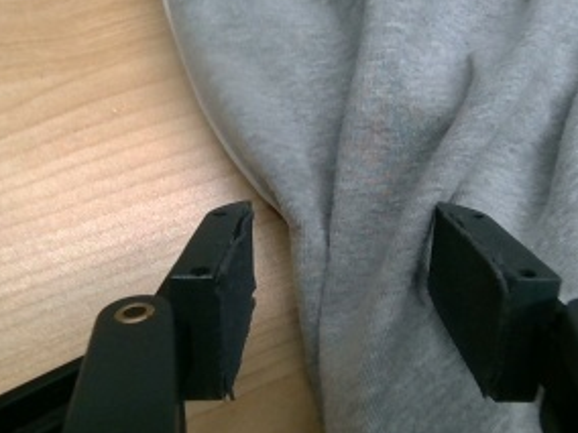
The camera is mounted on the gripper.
Question: Point (332, 314) vs point (135, 354), which is nearer the lens?
Answer: point (135, 354)

Question: How much distance separates the camera from point (530, 80), in millimeters? Just the number.
Answer: 137

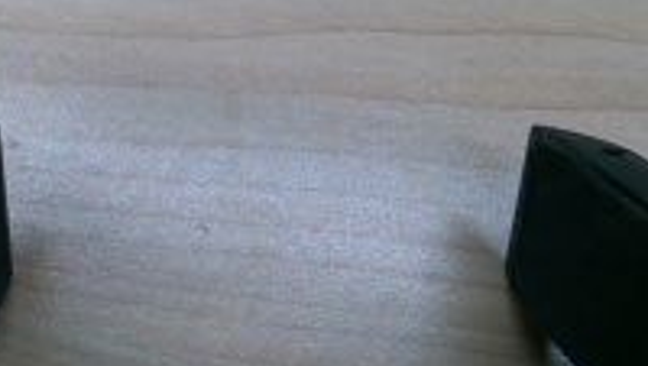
Question: Point (11, 286) vs point (289, 92), which is nearer the lens?
Answer: point (11, 286)

Question: How much distance separates the camera from point (591, 92), in millimeters? Just the number.
Answer: 128

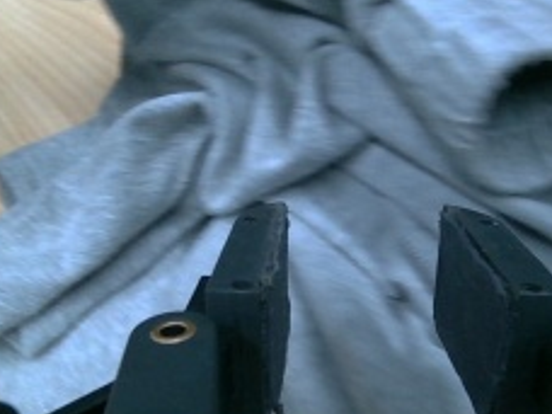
Question: Point (323, 410) vs point (148, 272), which is nearer the lens?
Answer: point (323, 410)

Question: How much distance separates the camera from point (136, 410), in millimeters? Just the number.
Answer: 57

